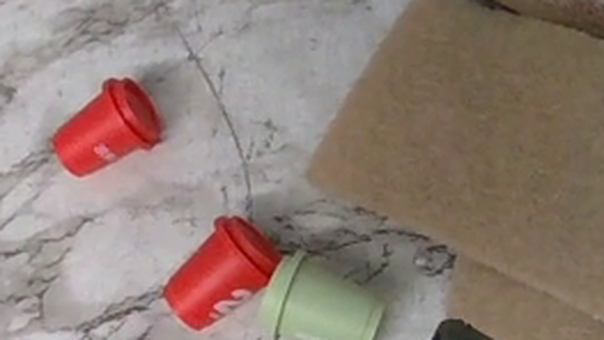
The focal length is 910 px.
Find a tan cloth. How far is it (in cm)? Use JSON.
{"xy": [577, 161], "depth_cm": 33.2}
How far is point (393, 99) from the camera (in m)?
0.369
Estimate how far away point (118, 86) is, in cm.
39.9
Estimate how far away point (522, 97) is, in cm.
34.9
